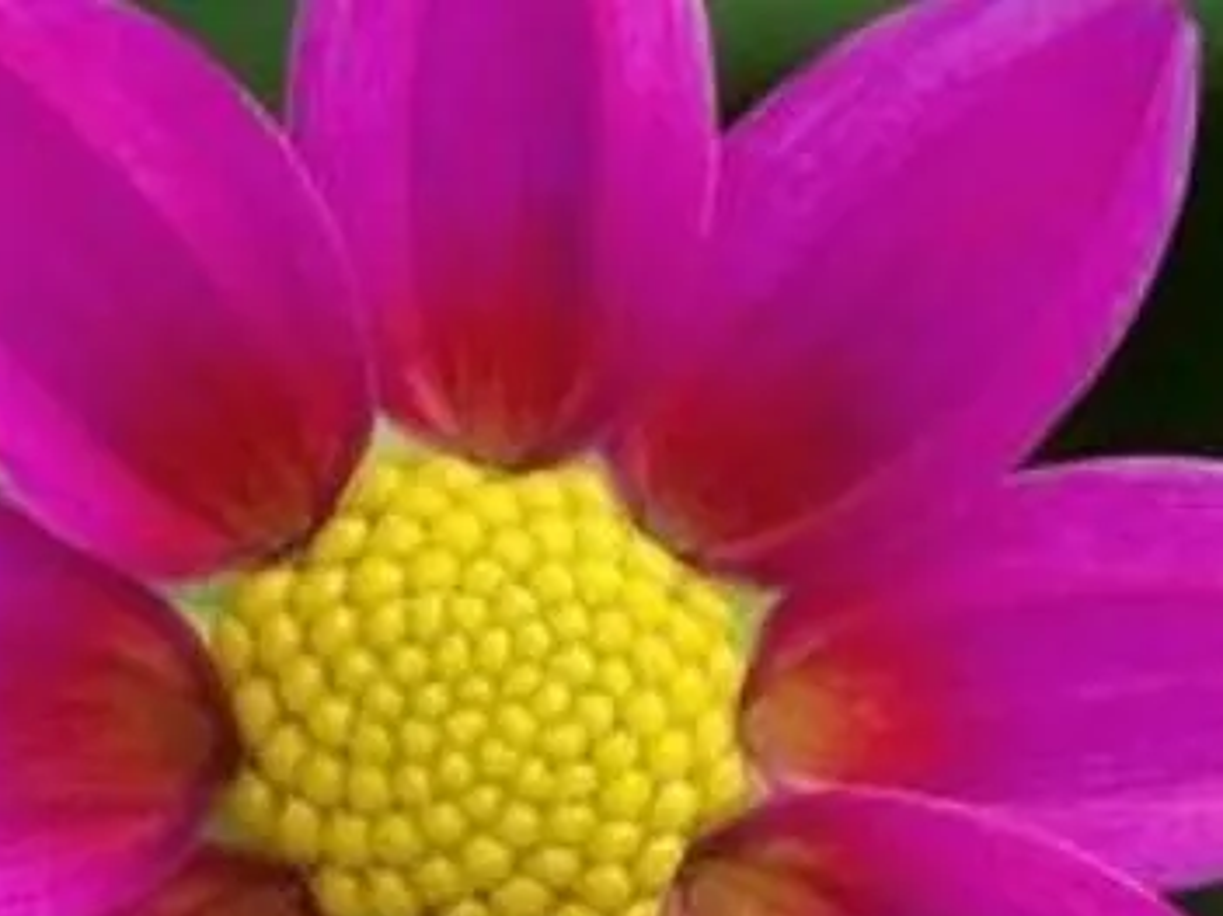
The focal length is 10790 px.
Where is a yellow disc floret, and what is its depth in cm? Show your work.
Pixel: (486, 712)
Edges: (214, 635), (743, 788)
Apparent size = sqrt((743 - 214)**2 + (788 - 635)**2) = 551 px
True size ~ 2.1 cm
Depth = focal length * true size / apparent size = 10790 * 2.1 / 551 = 41.1 cm
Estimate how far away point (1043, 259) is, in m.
0.41
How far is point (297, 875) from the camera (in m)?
0.42
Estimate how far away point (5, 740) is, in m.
0.41
